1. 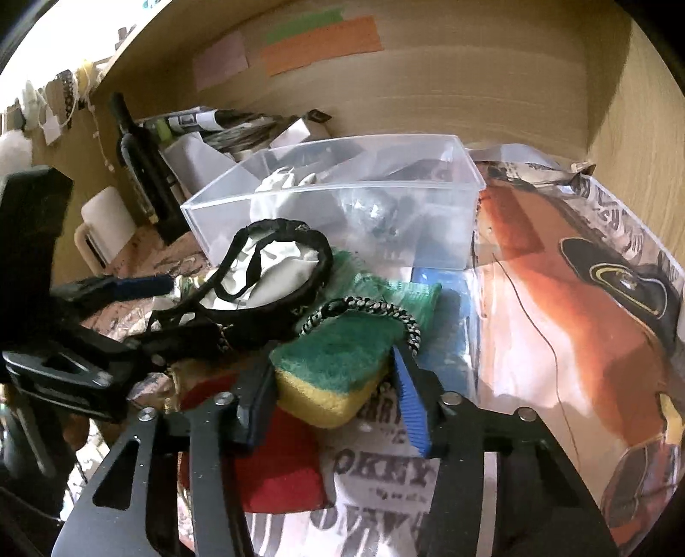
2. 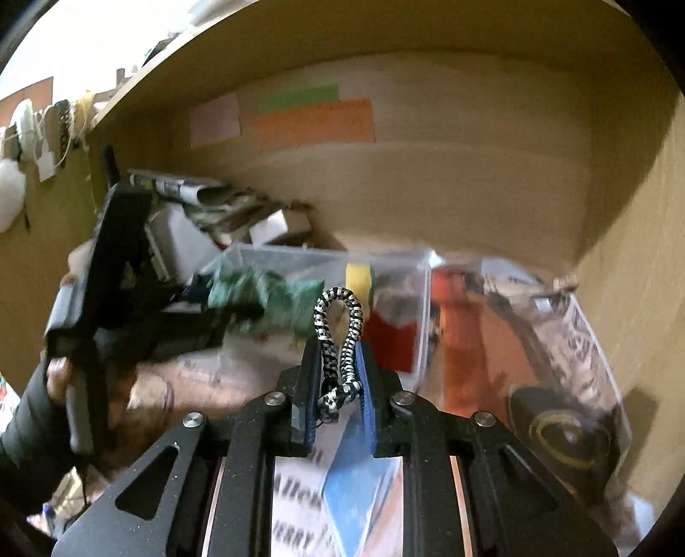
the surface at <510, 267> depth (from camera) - 319mm
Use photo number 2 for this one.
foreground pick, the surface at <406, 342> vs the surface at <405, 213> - the surface at <406, 342>
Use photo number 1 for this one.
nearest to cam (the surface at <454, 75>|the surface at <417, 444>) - the surface at <417, 444>
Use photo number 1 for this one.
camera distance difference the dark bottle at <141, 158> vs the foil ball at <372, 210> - 114mm
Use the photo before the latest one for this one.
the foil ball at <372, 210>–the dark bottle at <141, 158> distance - 369mm
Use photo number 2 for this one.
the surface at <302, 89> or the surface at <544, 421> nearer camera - the surface at <544, 421>
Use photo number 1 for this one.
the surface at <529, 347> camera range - 116mm
